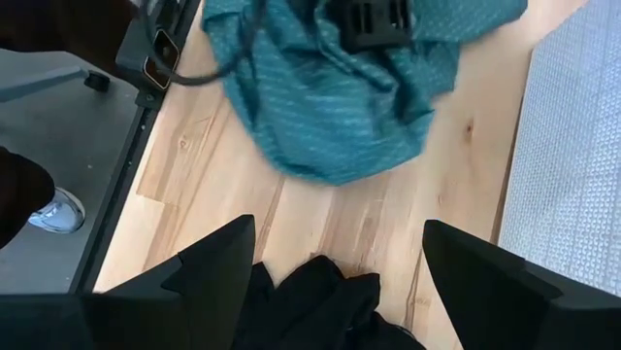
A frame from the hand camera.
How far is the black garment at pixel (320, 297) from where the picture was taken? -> Around 29.2 cm.
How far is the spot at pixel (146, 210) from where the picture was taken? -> Around 30.2 cm.
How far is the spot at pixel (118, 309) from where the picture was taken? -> Around 4.1 cm.
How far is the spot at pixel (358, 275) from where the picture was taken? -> Around 31.2 cm.
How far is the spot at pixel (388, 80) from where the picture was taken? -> Around 27.7 cm.
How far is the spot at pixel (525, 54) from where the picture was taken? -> Around 35.3 cm.
